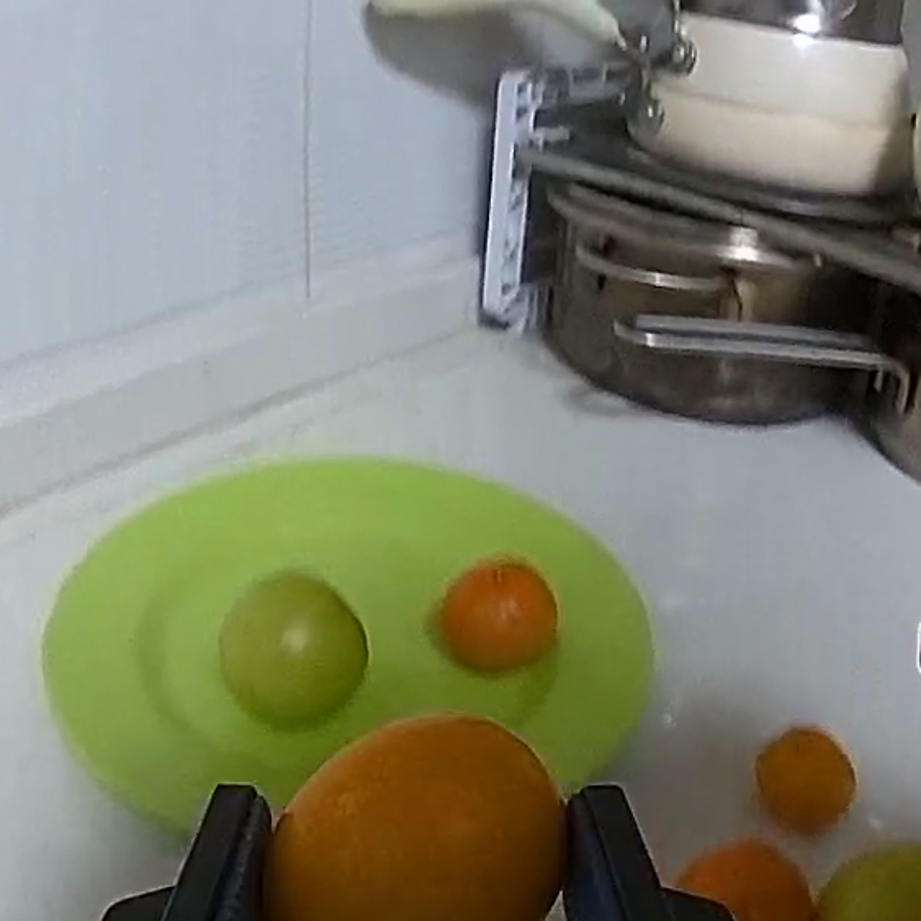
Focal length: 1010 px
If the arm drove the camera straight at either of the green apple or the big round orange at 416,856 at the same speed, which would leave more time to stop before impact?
The green apple.

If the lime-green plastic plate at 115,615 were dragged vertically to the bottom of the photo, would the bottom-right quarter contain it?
No.

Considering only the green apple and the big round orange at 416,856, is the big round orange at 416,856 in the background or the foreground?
The foreground.

